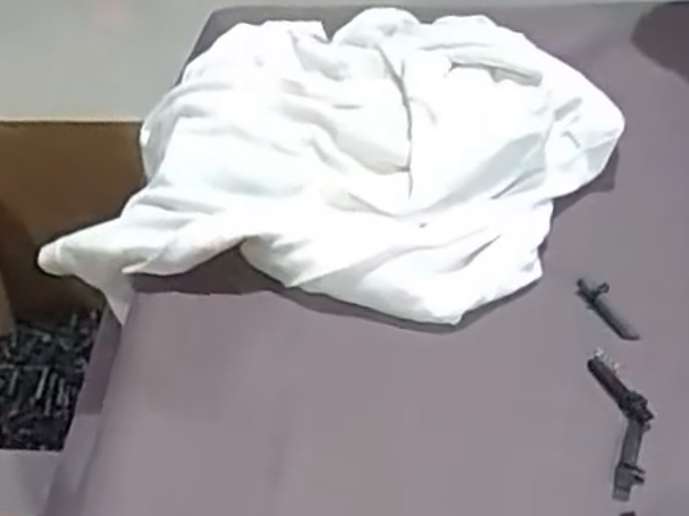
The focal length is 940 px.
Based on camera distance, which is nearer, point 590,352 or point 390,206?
point 590,352

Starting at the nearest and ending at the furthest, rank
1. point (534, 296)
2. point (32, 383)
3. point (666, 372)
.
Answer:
1. point (666, 372)
2. point (534, 296)
3. point (32, 383)

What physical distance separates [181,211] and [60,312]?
0.584 meters

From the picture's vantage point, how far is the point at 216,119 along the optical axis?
46.7cm

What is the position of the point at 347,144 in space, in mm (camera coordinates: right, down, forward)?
(2, -53, 442)

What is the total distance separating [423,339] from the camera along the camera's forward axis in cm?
39.5

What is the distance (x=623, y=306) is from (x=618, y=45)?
21.2cm

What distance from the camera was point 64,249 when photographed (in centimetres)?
44.4

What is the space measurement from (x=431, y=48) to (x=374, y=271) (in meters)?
0.129

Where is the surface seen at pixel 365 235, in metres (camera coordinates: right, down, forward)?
(0.009, -0.010, 0.412)

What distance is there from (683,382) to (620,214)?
10.4 centimetres

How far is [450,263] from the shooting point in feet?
1.331

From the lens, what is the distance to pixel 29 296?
3.210 feet

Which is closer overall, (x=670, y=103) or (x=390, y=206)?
(x=390, y=206)

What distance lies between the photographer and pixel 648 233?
42.3 centimetres

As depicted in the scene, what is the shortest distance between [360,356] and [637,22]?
0.971 ft

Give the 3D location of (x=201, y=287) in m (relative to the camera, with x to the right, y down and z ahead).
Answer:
(-0.063, 0.013, 0.420)

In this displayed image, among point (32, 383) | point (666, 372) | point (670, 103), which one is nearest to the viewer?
point (666, 372)

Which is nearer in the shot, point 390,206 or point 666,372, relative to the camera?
point 666,372

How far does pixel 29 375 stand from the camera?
859mm

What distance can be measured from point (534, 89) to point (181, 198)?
174 mm

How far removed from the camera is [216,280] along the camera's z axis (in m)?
0.420

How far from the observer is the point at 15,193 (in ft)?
3.069
